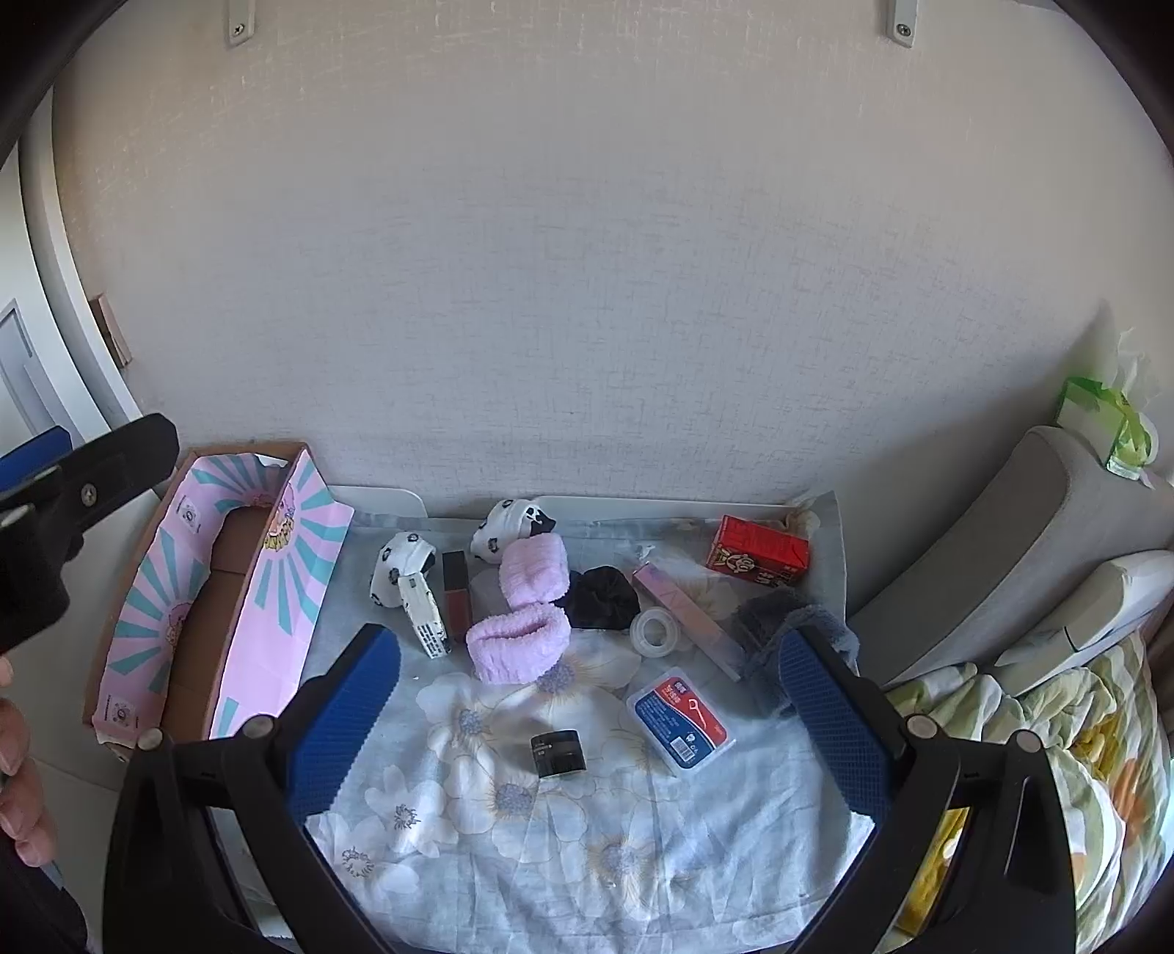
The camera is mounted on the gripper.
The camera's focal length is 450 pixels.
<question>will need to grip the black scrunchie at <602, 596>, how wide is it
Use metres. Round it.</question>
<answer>I'd estimate 0.06 metres.</answer>
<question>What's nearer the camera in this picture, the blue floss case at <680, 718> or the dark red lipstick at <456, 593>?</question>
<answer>It's the blue floss case.</answer>
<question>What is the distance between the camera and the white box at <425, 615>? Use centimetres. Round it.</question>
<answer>I'd estimate 34 centimetres.</answer>
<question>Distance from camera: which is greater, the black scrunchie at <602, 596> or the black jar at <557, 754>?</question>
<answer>The black scrunchie, I'd say.</answer>
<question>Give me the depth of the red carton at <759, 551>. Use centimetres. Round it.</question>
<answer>38 centimetres or so.</answer>
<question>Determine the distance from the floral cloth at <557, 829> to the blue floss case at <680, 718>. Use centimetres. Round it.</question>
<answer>I get 12 centimetres.</answer>
